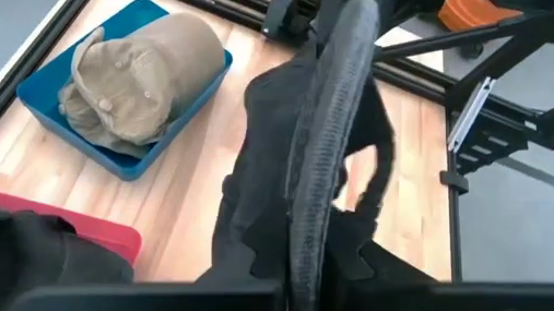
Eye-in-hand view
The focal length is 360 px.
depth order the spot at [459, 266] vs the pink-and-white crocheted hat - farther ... Not in this picture.
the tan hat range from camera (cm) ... 46.6
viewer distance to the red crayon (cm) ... Red crayon not visible.
